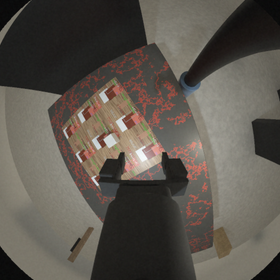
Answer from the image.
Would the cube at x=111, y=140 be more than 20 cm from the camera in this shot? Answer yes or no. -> yes
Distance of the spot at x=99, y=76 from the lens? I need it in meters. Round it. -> 0.44 m
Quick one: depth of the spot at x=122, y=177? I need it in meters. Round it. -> 0.50 m
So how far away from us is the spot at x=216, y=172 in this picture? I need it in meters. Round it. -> 1.07 m
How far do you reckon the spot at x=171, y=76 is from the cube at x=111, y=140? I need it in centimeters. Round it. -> 36 cm
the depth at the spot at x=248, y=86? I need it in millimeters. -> 812 mm
